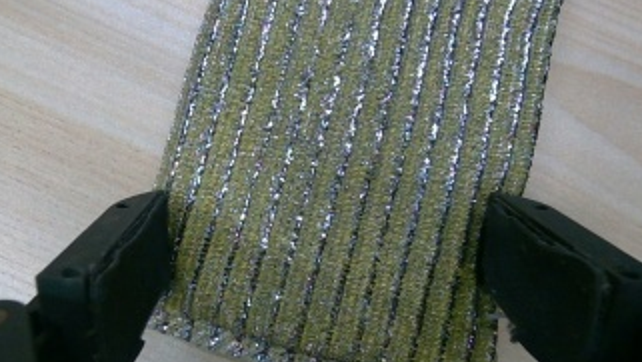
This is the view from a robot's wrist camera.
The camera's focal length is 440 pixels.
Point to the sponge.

[355, 175]

